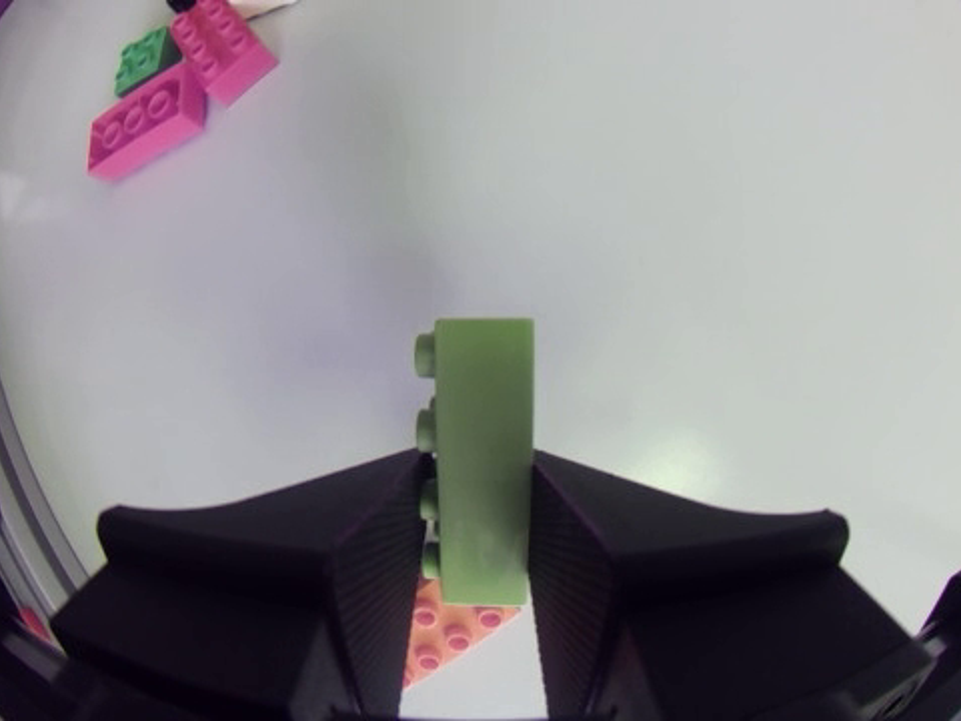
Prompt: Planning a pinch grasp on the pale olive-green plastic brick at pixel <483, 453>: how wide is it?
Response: The pale olive-green plastic brick at pixel <483, 453> is approximately 22 millimetres in width.

